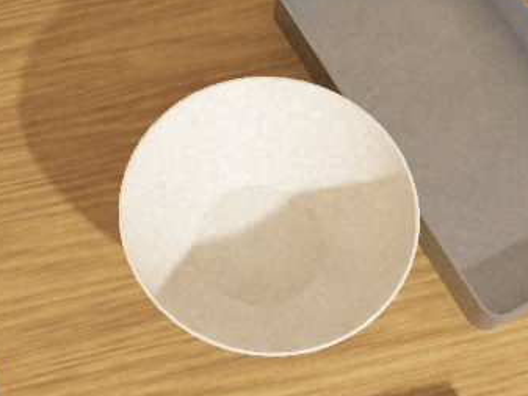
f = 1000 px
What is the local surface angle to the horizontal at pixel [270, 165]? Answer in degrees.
43

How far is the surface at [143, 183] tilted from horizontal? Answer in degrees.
60

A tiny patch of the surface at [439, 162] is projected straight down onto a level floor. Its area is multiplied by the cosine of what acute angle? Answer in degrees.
0

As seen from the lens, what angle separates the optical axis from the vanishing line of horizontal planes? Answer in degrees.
67

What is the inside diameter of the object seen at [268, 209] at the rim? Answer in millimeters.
173

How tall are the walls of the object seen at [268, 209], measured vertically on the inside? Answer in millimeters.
60

